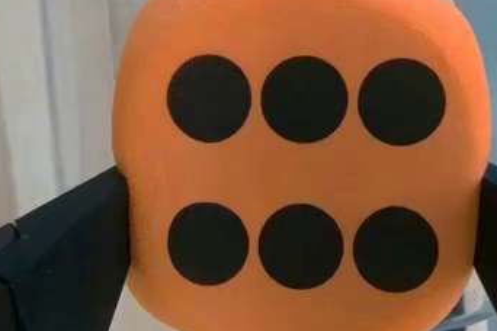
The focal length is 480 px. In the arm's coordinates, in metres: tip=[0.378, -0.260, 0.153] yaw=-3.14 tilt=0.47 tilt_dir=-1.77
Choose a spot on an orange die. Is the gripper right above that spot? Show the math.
Orange die: pixel (302, 163)
Spot straight below the gripper: (307, 185)
Gap right in the picture ≈ -0.005 m
Gap up in the picture ≈ 0.005 m
Picture right, in the arm's axes = (cos(yaw), sin(yaw)) = (cos(-3.14), sin(-3.14)) = (-1.000, -0.002)
Picture up, in the arm's axes = (-sin(yaw), cos(yaw)) = (0.002, -1.000)
Move = gap right × picture right + gap up × picture up = -0.005 × (-1.000, -0.002) + 0.005 × (0.002, -1.000) = (0.005, -0.005) m
Goal = tip + move = (0.378, -0.260) + (0.005, -0.005) = (0.383, -0.265) m
Distance to move = √(0.005² + (-0.005)²) = 0.007 m
Lined up (within 0.02 m)? 0.007 < 0.02, so yes
